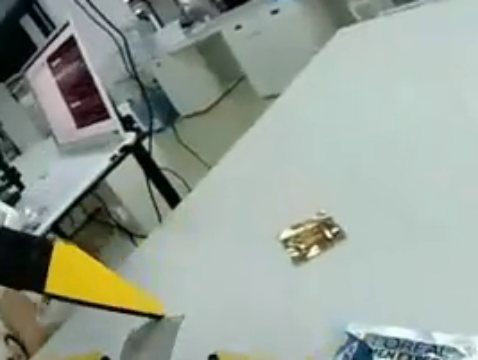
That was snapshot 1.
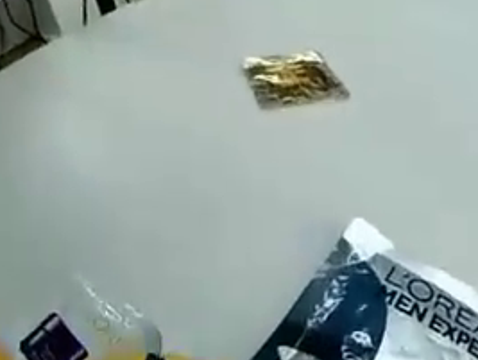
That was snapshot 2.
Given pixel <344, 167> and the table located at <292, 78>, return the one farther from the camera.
The table located at <292, 78>.

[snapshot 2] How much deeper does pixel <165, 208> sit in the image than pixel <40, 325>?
4.8 cm.

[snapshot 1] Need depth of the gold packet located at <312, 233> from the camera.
41.9 cm.

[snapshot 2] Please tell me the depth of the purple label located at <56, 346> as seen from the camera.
13.5 cm.

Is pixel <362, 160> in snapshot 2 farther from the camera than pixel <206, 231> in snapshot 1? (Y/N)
N.

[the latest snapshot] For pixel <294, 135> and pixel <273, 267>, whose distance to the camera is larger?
Pixel <294, 135>.

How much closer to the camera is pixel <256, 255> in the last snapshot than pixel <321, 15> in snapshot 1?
234.8 cm.

